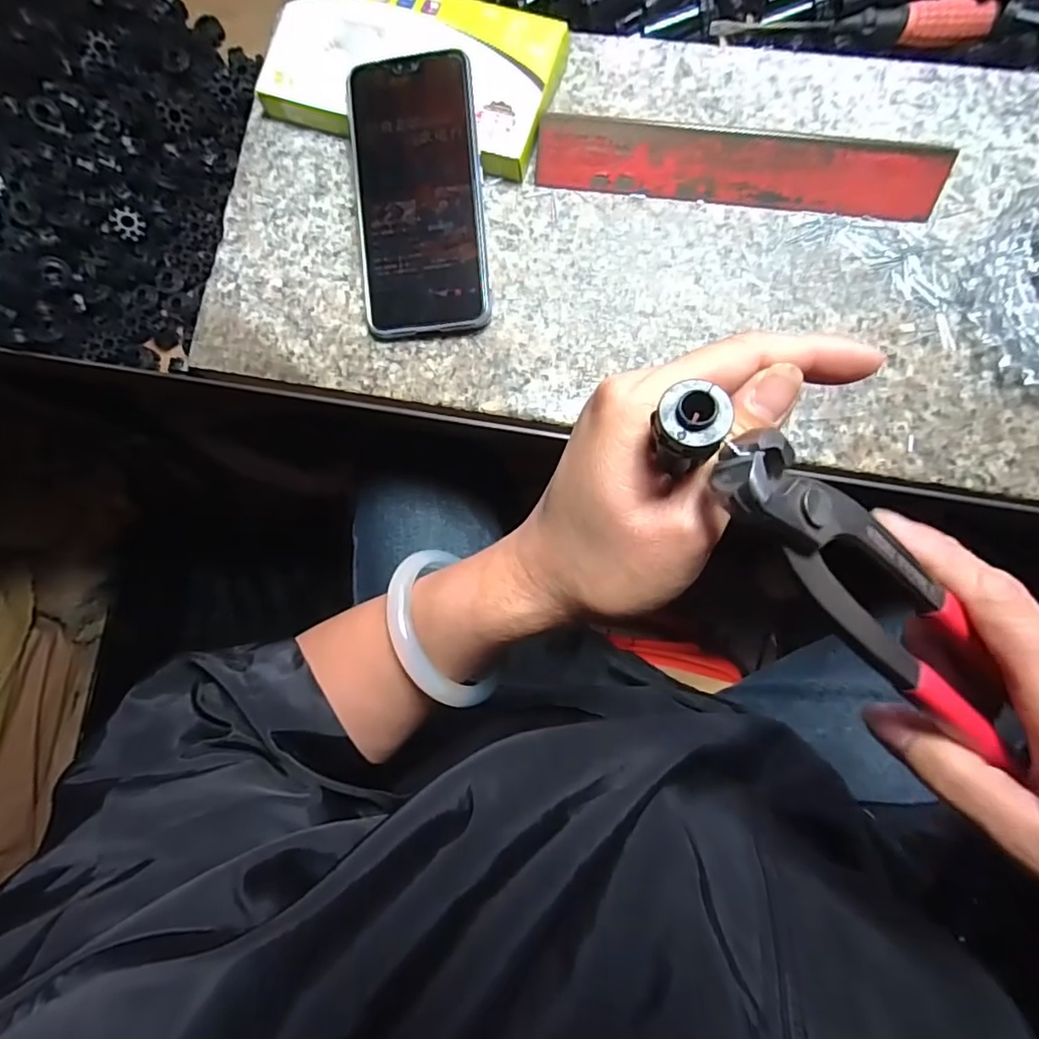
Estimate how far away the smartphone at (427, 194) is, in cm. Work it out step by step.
Opposite edges: (407, 56), (432, 335)
True size across the view: about 16.6 cm
Size in pixels = sqrt((432 - 407)^2 + (335 - 56)^2) = 280 px
Focal length: about 550 px
Distance from the camera = focal length * true size / size in pixels = 550 * 16.6 / 280 = 32.6 cm
